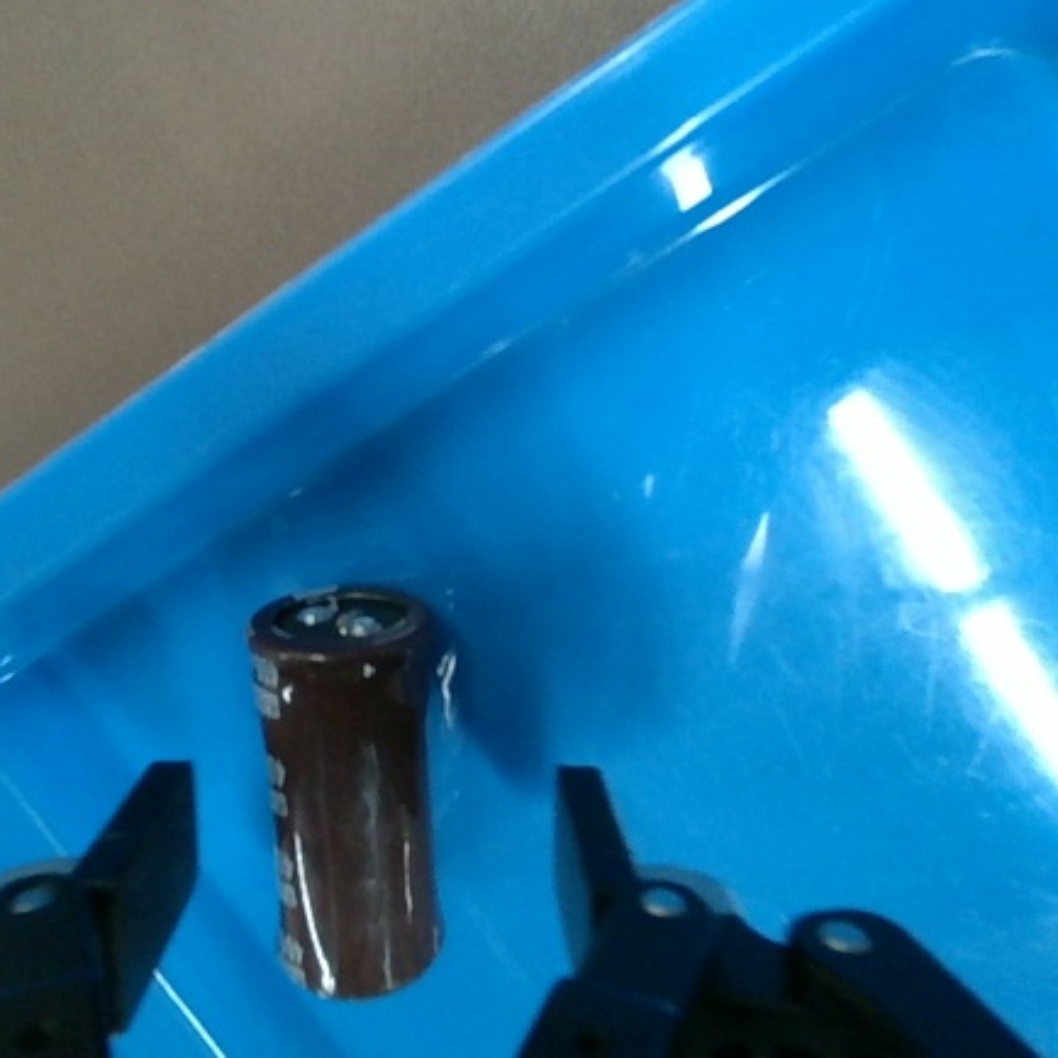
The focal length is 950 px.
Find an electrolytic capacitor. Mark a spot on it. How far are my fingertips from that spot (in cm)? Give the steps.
Where the fingertips would meet: at (372, 840), depth ~ 16.4 cm
Electrolytic capacitor: at (344, 795), depth ~ 14.4 cm
Ahead = object depth - fingertip depth = 14.4 - 16.4 = -2.0 cm
Right of the fingertips ~ -0.3 cm
Down from the fingertips ~ -1.5 cm
Distance = sqrt(ahead**2 + right**2 + down**2) = sqrt((-2.0)**2 + (-0.3)**2 + (-1.5)**2) = 2.5 cm
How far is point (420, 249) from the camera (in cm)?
11.9
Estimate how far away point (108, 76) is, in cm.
15.3
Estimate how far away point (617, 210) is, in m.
0.12
